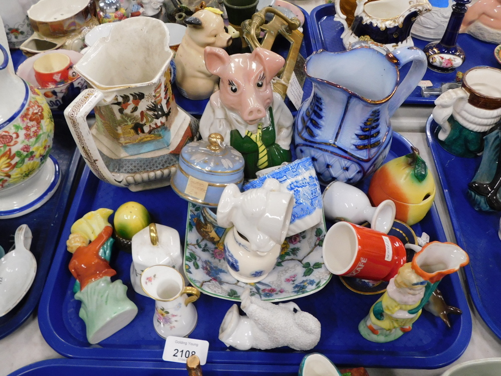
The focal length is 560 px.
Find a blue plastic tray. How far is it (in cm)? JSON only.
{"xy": [213, 311], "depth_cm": 62.4}
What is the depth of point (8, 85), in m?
0.597
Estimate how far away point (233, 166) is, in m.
0.594
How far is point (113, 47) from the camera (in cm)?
65.3
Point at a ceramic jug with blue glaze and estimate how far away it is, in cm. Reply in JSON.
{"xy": [353, 108], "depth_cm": 61.4}
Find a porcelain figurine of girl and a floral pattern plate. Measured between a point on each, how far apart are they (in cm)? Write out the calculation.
Porcelain figurine of girl: at (97, 277), depth: about 60.3 cm
Floral pattern plate: at (276, 284), depth: about 61.0 cm
Gap in the image plane: about 19.3 cm
Depth gap = 61.0 - 60.3 = 0.7 cm
Straight-line distance = sqrt(gap in the image plane^2 + depth gap^2) = sqrt(19.3^2 + 0.7^2) = 19.3 cm
